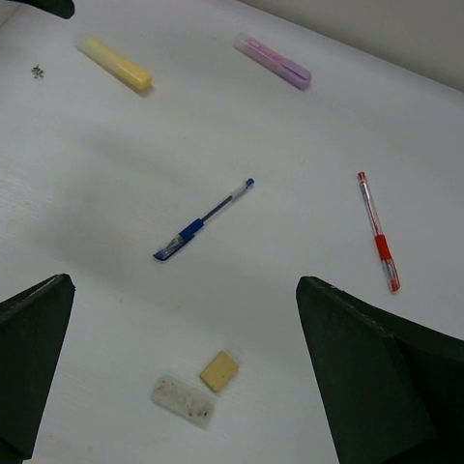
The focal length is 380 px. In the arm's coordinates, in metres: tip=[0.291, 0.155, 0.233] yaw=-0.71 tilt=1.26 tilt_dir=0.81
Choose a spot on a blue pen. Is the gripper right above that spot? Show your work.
Blue pen: at (180, 241)
Where the gripper would land: (152, 347)
Gap right in the image: about 0.026 m
Gap up in the image: about 0.107 m
Image right, in the arm's axes = (cos(yaw), sin(yaw)) = (cos(-0.71), sin(-0.71)) = (0.758, -0.652)
Image up, in the arm's axes = (-sin(yaw), cos(yaw)) = (0.652, 0.758)
Move = gap right * image right + gap up * image up = 0.026 * (0.758, -0.652) + 0.107 * (0.652, 0.758) = (0.089, 0.064) m
Target = tip + move = (0.291, 0.155) + (0.089, 0.064) = (0.380, 0.219) m
Distance to move = sqrt(0.089^2 + 0.064^2) = 0.110 m
Lined up (within 0.02 m)? 0.110 >= 0.02, so no
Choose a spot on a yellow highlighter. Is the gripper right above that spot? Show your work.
Yellow highlighter: at (126, 70)
Where the gripper would land: (152, 347)
Gap right in the image: about -0.042 m
Gap up in the image: about 0.322 m
Image right, in the arm's axes = (cos(yaw), sin(yaw)) = (cos(-0.71), sin(-0.71)) = (0.758, -0.652)
Image up, in the arm's axes = (-sin(yaw), cos(yaw)) = (0.652, 0.758)
Move = gap right * image right + gap up * image up = -0.042 * (0.758, -0.652) + 0.322 * (0.652, 0.758) = (0.178, 0.271) m
Target = tip + move = (0.291, 0.155) + (0.178, 0.271) = (0.469, 0.426) m
Distance to move = sqrt(0.178^2 + 0.271^2) = 0.324 m
Lined up (within 0.02 m)? 0.324 >= 0.02, so no
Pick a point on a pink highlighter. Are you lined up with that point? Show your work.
Pink highlighter: at (296, 74)
Where the gripper would land: (152, 347)
Gap right in the image: about 0.180 m
Gap up in the image: about 0.347 m
Image right, in the arm's axes = (cos(yaw), sin(yaw)) = (cos(-0.71), sin(-0.71)) = (0.758, -0.652)
Image up, in the arm's axes = (-sin(yaw), cos(yaw)) = (0.652, 0.758)
Move = gap right * image right + gap up * image up = 0.180 * (0.758, -0.652) + 0.347 * (0.652, 0.758) = (0.363, 0.146) m
Target = tip + move = (0.291, 0.155) + (0.363, 0.146) = (0.654, 0.301) m
Distance to move = sqrt(0.363^2 + 0.146^2) = 0.391 m
Lined up (within 0.02 m)? 0.391 >= 0.02, so no
